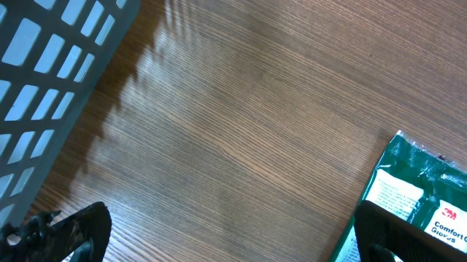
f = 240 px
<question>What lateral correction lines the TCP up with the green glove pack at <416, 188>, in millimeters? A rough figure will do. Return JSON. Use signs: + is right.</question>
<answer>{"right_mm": 193}</answer>
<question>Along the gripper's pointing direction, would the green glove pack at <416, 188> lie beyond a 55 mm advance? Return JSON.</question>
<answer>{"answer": true}</answer>
